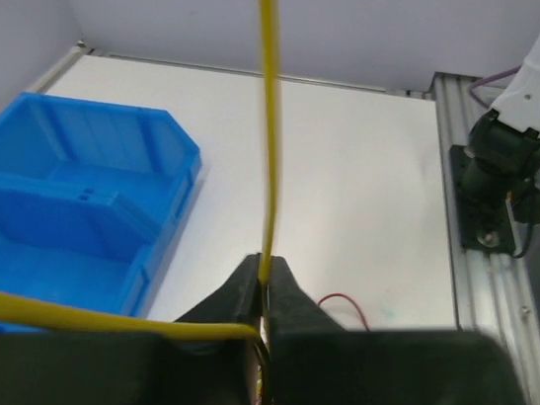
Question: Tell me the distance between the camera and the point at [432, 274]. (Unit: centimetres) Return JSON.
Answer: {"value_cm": 47.1}

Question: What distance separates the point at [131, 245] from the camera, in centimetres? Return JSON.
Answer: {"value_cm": 44.6}

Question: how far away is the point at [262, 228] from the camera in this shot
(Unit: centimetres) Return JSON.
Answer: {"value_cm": 51.7}

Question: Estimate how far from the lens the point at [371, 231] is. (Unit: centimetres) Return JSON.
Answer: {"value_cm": 51.4}

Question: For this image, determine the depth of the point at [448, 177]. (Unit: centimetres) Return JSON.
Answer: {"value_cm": 57.5}

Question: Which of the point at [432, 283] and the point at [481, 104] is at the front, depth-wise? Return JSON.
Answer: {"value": "point at [432, 283]"}

